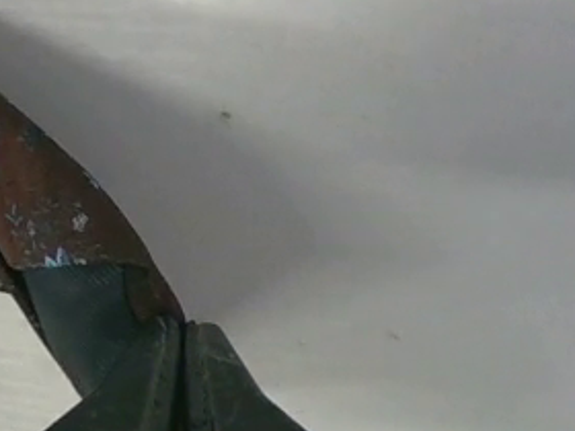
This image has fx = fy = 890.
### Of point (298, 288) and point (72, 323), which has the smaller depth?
point (72, 323)

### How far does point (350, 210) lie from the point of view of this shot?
20.4 cm

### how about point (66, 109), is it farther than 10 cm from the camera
yep

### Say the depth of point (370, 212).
20.4 cm

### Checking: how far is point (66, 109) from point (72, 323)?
5.2 cm

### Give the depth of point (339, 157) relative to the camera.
19.9 cm

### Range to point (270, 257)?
21.0 cm

